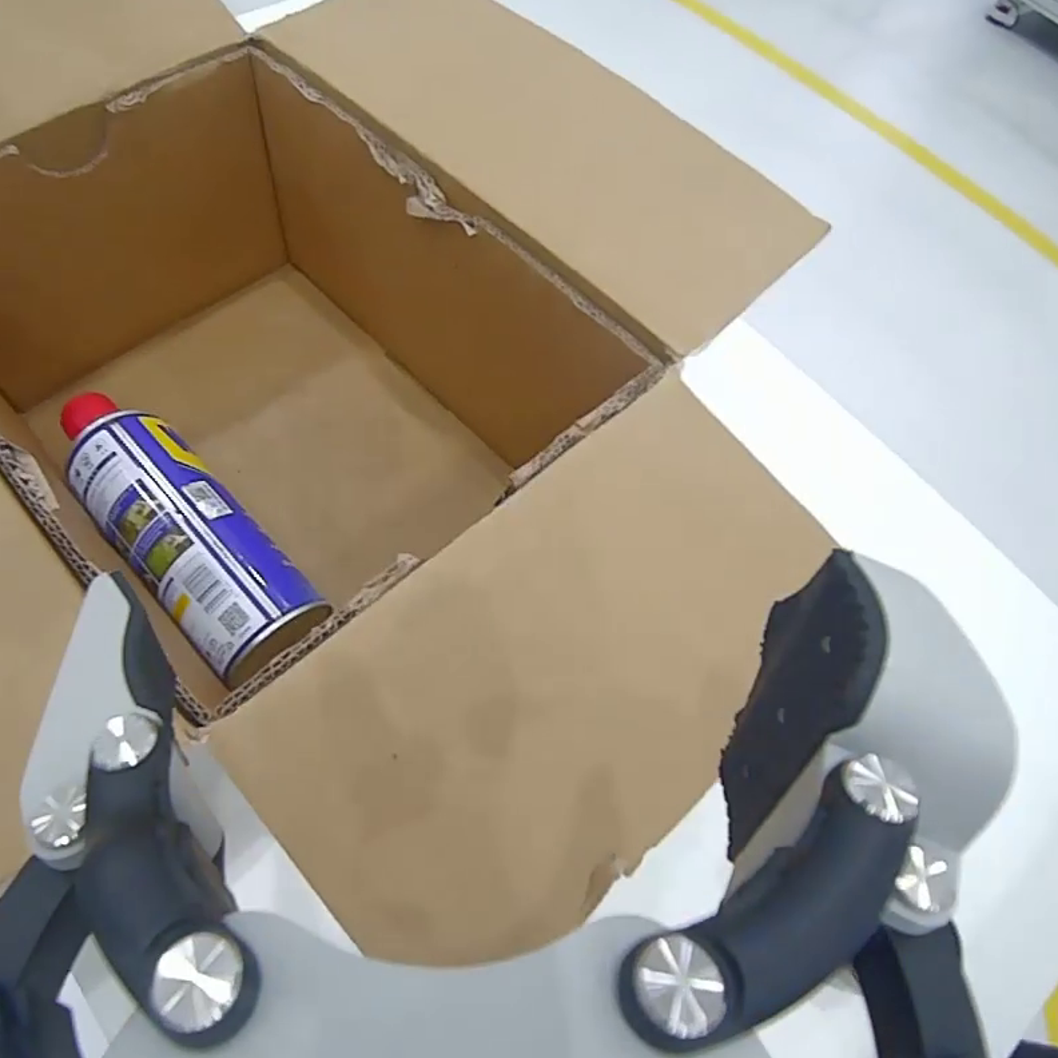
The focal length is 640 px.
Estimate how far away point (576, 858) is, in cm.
20.0
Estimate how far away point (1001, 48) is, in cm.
215.8
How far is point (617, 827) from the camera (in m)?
0.205
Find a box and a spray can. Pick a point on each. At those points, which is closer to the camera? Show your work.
Box: pixel (409, 262), depth ≈ 36.0 cm
Spray can: pixel (218, 576), depth ≈ 30.4 cm
Compare the depths: 30.4 < 36.0
Closer: spray can
